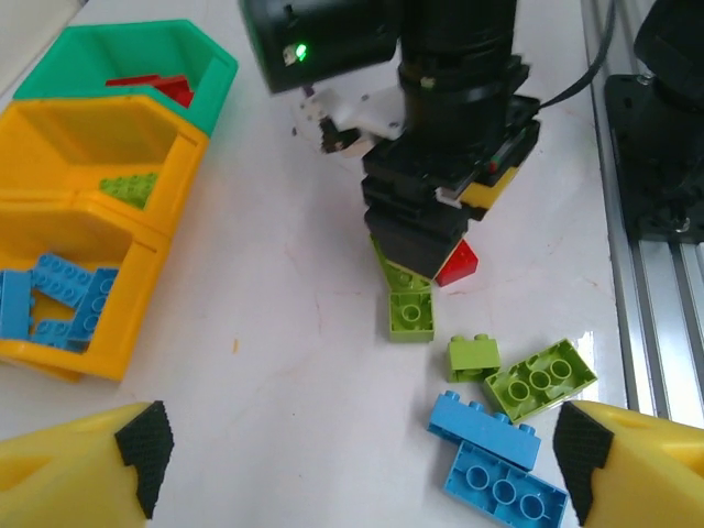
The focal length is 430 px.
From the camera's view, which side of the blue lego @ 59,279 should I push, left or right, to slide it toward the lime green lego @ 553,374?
Left
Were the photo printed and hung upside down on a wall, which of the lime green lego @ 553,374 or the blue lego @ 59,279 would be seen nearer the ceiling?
The lime green lego
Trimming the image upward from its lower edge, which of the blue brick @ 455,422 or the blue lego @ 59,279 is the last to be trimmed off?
The blue lego
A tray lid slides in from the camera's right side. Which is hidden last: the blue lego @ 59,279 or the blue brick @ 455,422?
The blue lego
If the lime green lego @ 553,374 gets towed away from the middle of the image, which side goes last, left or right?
Left
